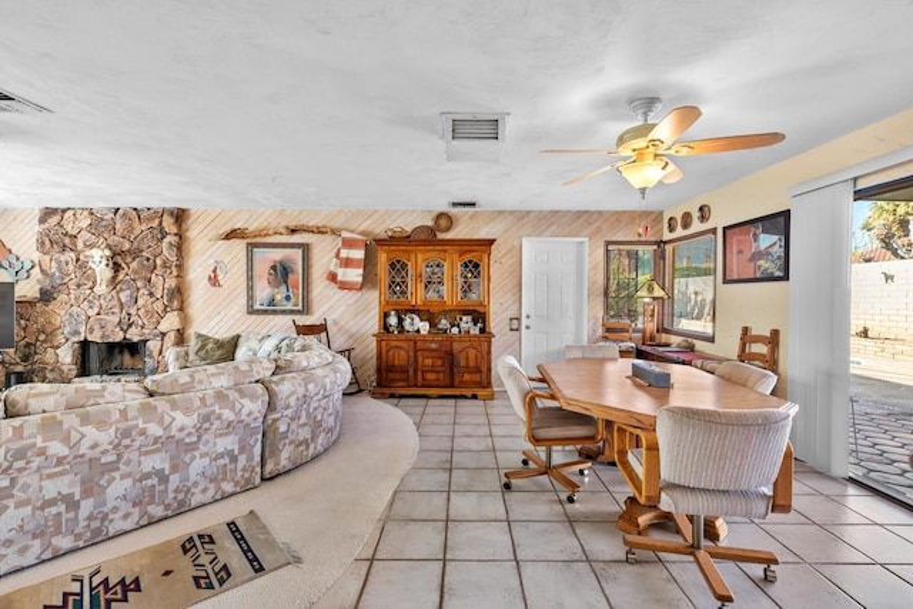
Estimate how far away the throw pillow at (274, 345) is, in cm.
435.2
